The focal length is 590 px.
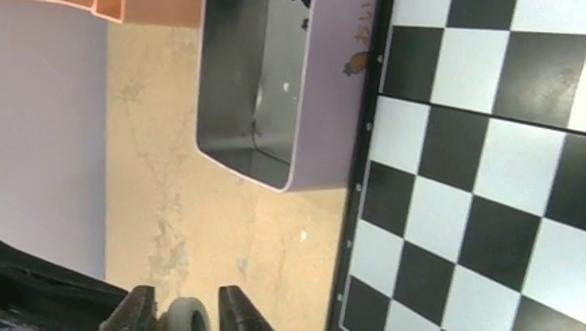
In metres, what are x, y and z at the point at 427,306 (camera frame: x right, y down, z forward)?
(0.061, 0.065, 0.278)

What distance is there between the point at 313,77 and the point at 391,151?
0.171 ft

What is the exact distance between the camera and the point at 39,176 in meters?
0.692

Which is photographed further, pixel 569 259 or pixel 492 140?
pixel 492 140

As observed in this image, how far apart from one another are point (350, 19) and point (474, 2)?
0.203 ft

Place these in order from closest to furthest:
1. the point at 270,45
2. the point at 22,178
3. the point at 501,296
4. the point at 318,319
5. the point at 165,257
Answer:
the point at 501,296
the point at 318,319
the point at 270,45
the point at 165,257
the point at 22,178

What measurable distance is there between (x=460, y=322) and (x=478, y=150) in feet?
0.245

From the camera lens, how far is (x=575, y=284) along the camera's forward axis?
0.223 metres

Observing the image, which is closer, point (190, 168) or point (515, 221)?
point (515, 221)

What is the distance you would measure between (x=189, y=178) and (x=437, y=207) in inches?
11.36

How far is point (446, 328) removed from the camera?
269 millimetres

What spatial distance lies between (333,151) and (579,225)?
126 mm

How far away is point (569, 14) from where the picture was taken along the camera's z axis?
227 mm

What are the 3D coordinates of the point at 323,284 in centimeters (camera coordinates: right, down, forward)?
(1.8, 7.4, 36.6)

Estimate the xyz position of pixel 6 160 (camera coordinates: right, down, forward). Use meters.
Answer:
(-0.346, -0.008, 0.666)

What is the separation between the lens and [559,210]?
229 mm

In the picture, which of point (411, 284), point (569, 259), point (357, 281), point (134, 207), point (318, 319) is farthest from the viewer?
point (134, 207)

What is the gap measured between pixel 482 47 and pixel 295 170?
102mm

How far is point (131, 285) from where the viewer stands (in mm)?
659

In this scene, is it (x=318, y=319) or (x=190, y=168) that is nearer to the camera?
(x=318, y=319)

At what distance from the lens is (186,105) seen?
51.5 centimetres

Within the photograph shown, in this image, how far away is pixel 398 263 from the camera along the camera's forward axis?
29.4cm

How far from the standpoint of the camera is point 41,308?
5.98 inches
